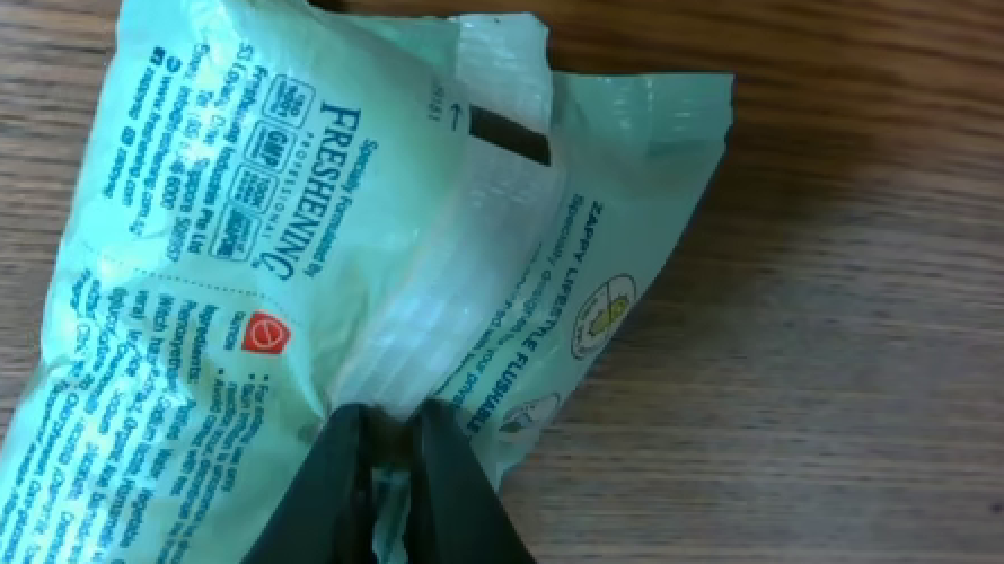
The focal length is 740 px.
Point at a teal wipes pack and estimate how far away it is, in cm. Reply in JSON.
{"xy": [382, 208], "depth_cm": 7.8}
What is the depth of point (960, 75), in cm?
12.1
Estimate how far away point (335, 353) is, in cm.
8.3
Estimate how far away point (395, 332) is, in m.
0.082
